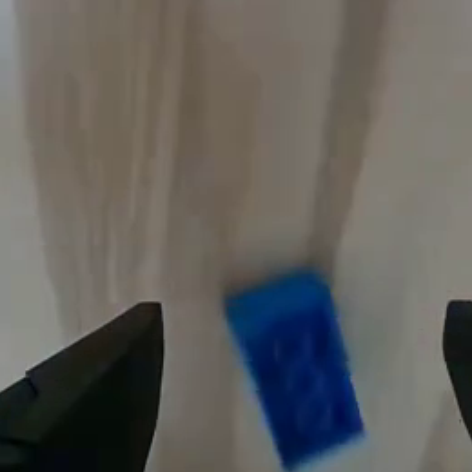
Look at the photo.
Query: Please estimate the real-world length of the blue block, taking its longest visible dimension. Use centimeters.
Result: around 6.8 cm
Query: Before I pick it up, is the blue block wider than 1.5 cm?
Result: yes
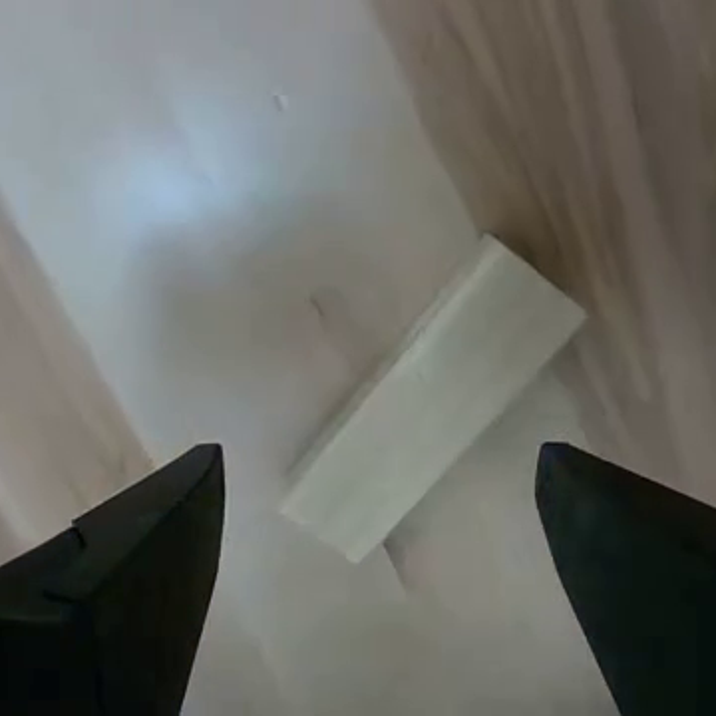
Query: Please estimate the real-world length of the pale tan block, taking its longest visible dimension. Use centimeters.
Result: around 8.0 cm
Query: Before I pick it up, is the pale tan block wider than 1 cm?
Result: yes
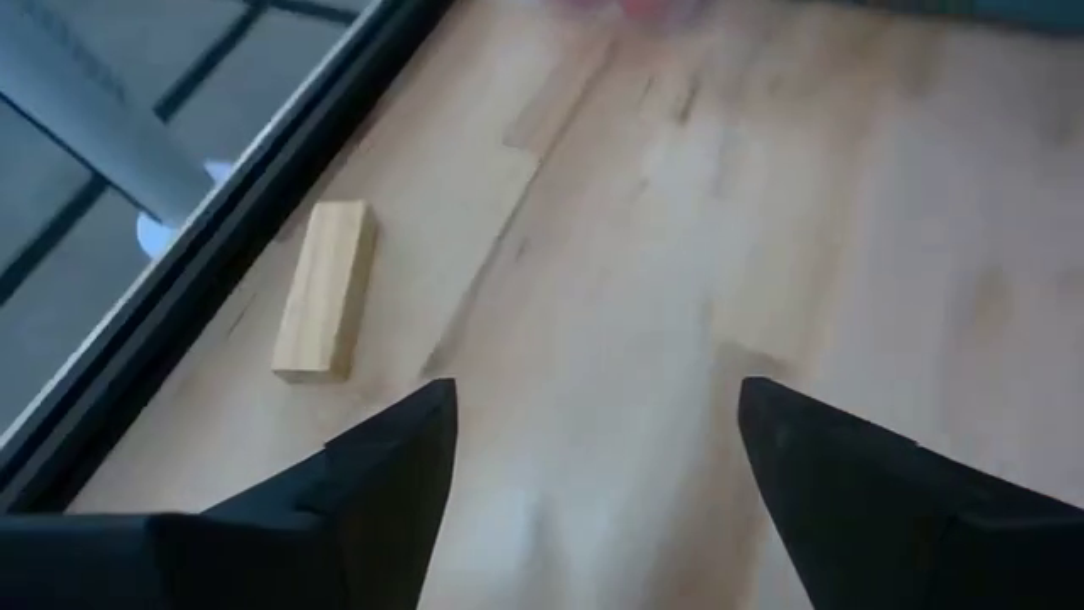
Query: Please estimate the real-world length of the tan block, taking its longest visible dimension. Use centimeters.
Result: around 7.9 cm
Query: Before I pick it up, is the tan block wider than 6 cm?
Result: no
